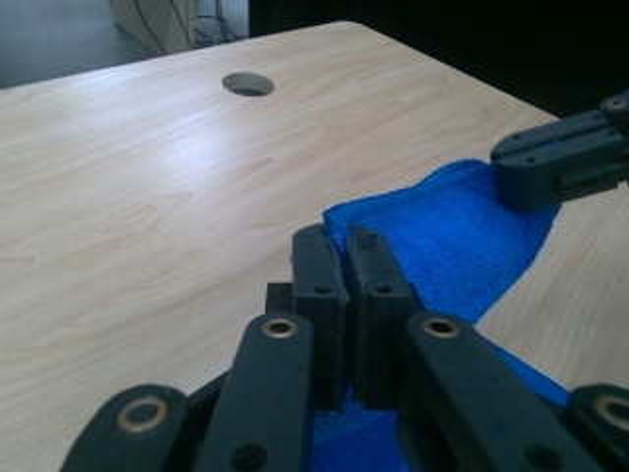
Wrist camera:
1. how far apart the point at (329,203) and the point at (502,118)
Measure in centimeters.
It comes to 25 centimeters.
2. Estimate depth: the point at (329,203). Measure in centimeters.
30 centimeters, roughly.
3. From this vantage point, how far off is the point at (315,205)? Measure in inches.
About 12 inches from the camera.
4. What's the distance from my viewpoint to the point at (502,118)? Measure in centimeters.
About 44 centimeters.
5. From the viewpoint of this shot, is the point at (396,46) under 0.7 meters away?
Yes.
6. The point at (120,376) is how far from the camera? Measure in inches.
Its depth is about 7 inches.
